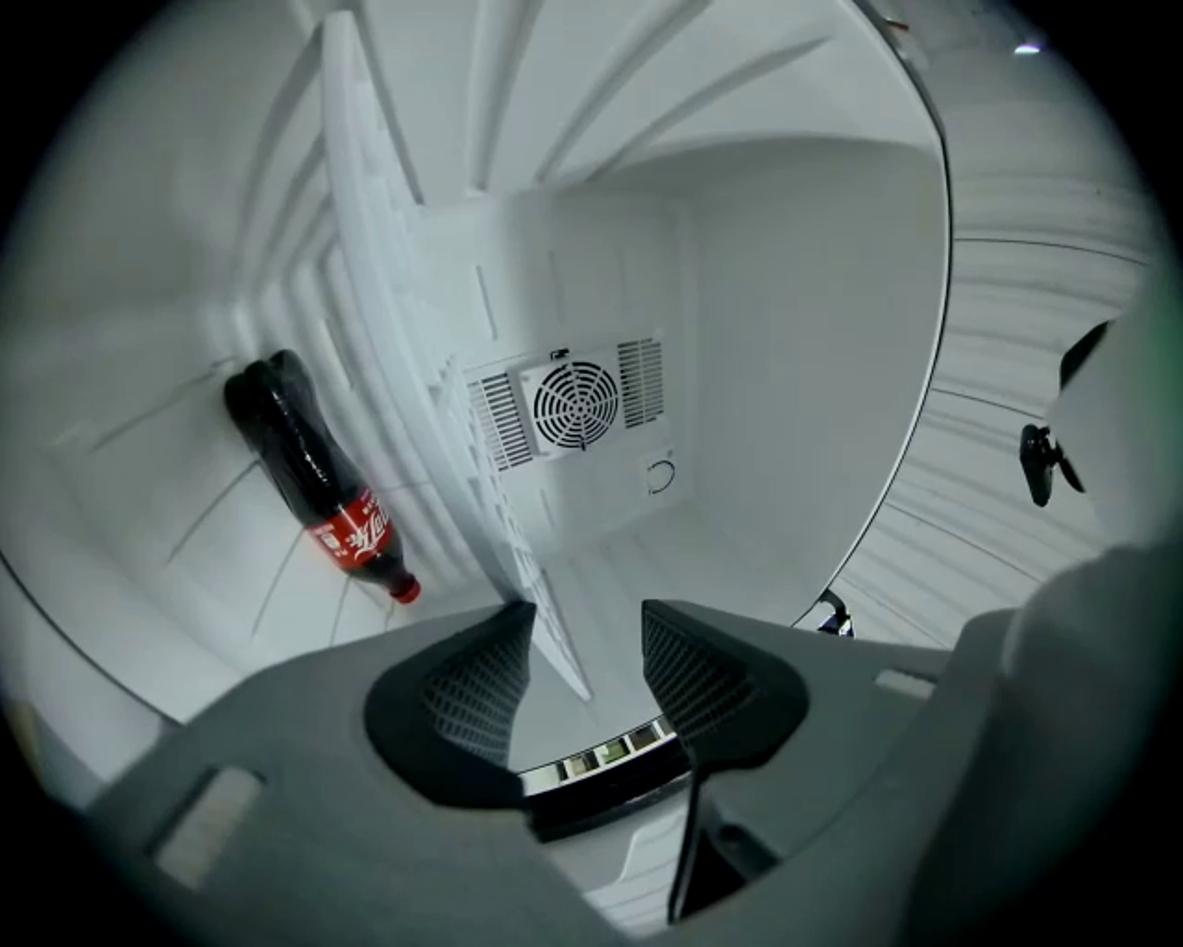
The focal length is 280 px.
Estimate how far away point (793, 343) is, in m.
0.166
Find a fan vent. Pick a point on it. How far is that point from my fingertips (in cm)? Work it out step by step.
Where the fingertips would meet: at (608, 598), depth ~ 11.0 cm
Fan vent: at (577, 400), depth ~ 25.0 cm
Forward = object depth - fingertip depth = 25.0 - 11.0 = 14.0 cm
Right of the fingertips ~ -1.9 cm
Down from the fingertips ~ -11.7 cm
Distance = sqrt(forward**2 + right**2 + down**2) = sqrt(14.0**2 + (-1.9)**2 + (-11.7)**2) = 18.3 cm
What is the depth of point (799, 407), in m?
0.182
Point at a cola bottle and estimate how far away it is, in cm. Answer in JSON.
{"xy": [359, 544], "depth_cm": 17.8}
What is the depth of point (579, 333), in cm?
22.3
